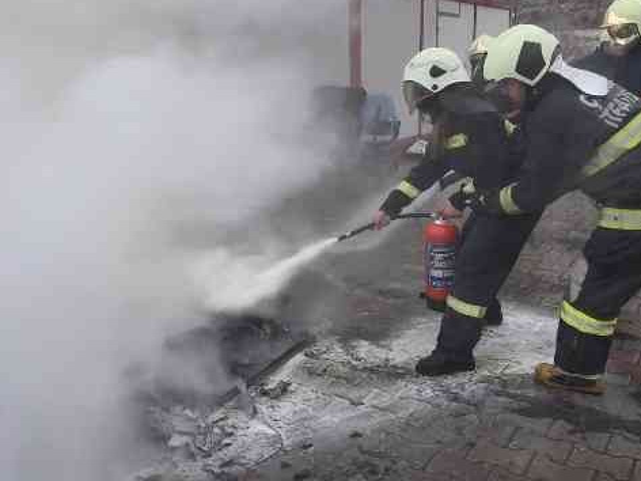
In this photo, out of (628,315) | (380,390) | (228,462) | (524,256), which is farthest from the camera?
(524,256)

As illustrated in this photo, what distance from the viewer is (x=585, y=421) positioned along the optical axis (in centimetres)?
312

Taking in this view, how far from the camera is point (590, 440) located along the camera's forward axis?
2965 mm

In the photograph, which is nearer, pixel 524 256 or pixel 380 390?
pixel 380 390

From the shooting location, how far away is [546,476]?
8.90 feet

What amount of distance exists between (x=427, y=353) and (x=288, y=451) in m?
1.22

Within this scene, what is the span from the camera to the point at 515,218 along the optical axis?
138 inches

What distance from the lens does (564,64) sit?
3090 millimetres

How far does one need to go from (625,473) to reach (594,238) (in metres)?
0.99

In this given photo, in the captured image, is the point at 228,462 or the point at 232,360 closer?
the point at 228,462

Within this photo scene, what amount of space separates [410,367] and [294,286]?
1.42 metres

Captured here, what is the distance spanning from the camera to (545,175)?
3.05 metres

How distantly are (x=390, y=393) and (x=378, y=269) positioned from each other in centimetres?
206

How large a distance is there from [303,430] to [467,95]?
5.98 ft

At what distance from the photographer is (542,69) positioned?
3005 mm

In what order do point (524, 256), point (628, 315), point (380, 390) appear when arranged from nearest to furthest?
1. point (380, 390)
2. point (628, 315)
3. point (524, 256)

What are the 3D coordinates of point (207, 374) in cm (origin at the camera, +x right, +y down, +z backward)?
(-55, 65, -338)

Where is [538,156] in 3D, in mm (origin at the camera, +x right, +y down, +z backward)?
(934, -358, -3044)

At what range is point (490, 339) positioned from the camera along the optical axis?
13.4ft

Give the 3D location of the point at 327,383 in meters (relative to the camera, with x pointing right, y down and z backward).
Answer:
(0.04, 0.71, -3.48)

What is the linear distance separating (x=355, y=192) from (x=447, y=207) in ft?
11.3

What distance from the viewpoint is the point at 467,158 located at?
11.5 ft

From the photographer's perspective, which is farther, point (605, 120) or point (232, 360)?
point (232, 360)
